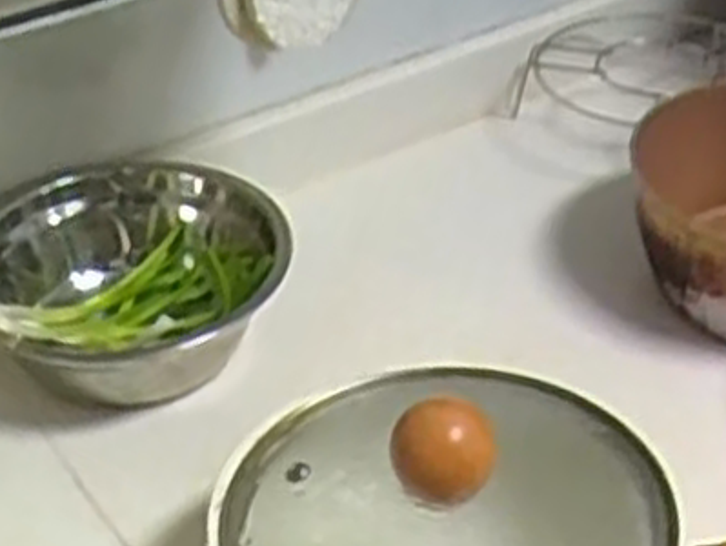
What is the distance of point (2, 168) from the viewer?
71.5 cm

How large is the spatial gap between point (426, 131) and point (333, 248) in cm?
13.8

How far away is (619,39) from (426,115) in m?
0.145

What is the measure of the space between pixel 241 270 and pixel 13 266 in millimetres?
143

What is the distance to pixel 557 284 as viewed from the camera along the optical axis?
2.457ft

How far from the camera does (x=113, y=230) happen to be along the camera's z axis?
0.718 m

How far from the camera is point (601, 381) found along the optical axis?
0.706m

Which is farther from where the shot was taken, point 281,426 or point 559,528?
point 281,426

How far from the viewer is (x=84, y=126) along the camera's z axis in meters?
0.736

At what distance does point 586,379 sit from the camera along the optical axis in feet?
2.329

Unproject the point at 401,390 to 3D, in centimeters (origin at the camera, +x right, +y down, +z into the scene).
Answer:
(1.6, 5.0, 54.7)

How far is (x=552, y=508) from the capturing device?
487mm

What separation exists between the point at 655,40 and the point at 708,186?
15.3 centimetres

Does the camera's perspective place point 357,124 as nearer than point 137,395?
No

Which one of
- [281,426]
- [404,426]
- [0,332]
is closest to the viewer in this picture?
[404,426]

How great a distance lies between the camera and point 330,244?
2.516 feet

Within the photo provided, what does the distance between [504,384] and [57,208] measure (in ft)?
0.919

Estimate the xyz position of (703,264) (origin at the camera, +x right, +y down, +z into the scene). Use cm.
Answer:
(16.9, -0.4, 65.4)

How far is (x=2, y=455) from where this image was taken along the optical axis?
0.627 m

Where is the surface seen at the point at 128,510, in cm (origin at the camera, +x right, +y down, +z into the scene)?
(-11.2, 11.3, 61.0)

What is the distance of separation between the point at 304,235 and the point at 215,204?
6.3 centimetres

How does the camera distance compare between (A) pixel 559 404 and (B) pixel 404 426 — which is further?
(A) pixel 559 404

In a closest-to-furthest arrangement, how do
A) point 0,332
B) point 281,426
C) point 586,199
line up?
point 281,426
point 0,332
point 586,199
